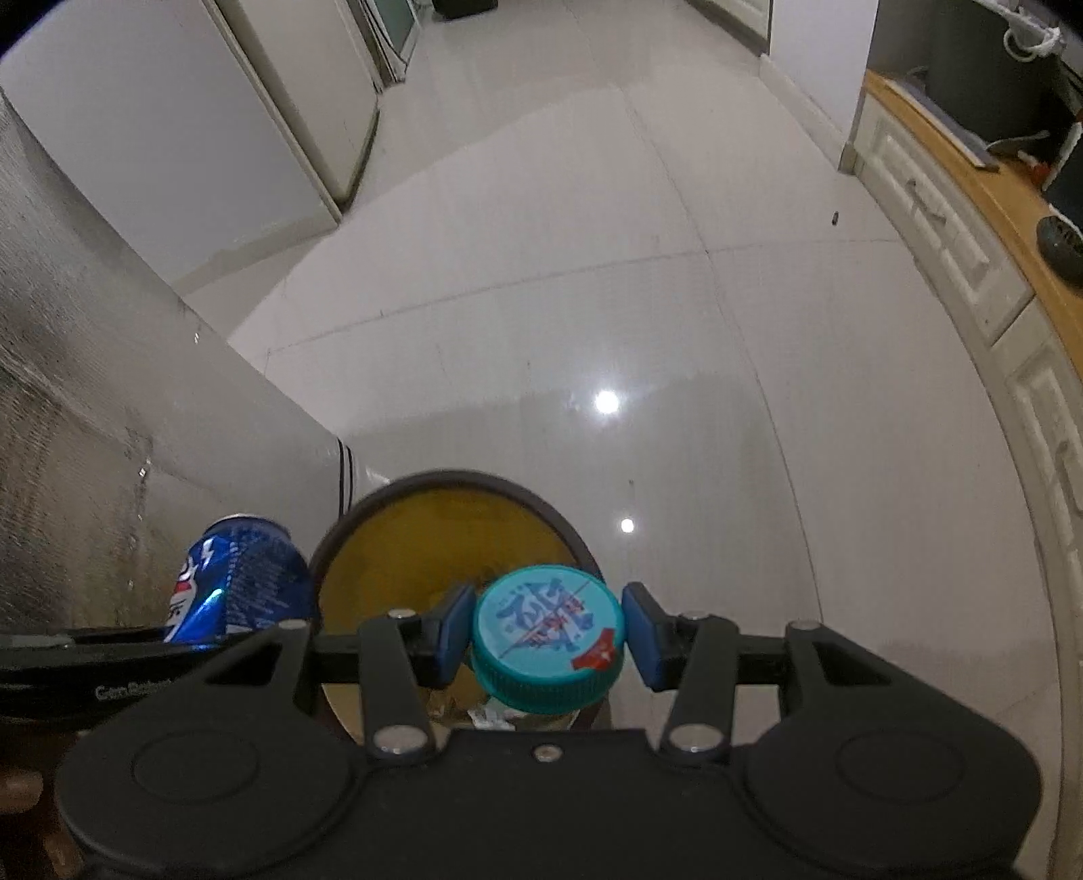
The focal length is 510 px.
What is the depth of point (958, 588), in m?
0.508
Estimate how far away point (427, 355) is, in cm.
75.7
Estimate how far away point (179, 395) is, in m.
0.359
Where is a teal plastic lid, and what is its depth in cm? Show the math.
Pixel: (545, 627)
Edge pixels: (471, 634), (622, 645)
Size in pixels = √((622 - 471)² + (645 - 634)²) = 151 px
Real size ≈ 3.7 cm
Distance from the camera = focal length × real size / size in pixels = 510 × 3.7 / 151 = 12.5 cm
